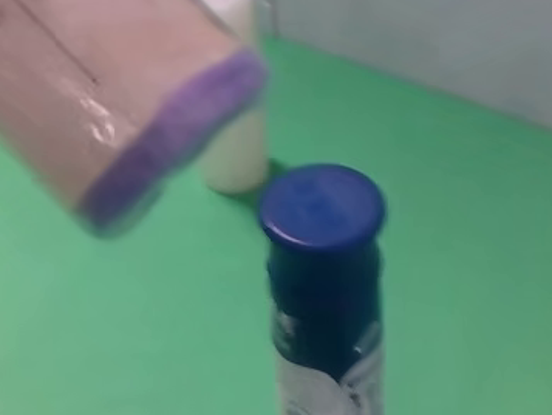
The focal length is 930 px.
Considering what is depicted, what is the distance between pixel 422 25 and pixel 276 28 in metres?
0.143

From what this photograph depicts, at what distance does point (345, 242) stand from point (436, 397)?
0.192 meters

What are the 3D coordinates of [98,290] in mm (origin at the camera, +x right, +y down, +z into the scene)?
(-109, 51, 567)

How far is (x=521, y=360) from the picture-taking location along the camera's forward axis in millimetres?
521

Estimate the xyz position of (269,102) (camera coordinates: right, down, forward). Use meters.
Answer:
(-0.005, -0.080, 0.711)

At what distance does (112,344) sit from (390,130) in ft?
0.861

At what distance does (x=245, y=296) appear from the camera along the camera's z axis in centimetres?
56.0

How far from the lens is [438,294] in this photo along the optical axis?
55.7 cm

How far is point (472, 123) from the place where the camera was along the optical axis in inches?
26.75

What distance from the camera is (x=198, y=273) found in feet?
1.889

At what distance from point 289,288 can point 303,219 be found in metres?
0.029

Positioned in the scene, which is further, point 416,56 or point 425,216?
point 416,56

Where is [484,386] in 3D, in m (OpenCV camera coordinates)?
(0.110, 0.094, 0.508)

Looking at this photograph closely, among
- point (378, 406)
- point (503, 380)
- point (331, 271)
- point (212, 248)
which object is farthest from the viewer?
point (212, 248)

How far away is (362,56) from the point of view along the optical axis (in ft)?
2.416

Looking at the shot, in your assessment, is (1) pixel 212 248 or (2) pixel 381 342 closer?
(2) pixel 381 342

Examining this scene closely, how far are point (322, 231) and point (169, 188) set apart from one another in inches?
11.99

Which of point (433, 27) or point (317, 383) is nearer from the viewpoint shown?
point (317, 383)

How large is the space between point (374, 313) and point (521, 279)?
0.214m

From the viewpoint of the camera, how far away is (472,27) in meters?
0.663

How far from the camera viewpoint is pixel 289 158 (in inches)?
25.84

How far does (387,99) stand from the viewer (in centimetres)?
70.5

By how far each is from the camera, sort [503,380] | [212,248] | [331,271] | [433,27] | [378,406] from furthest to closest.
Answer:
[433,27] > [212,248] > [503,380] > [378,406] > [331,271]
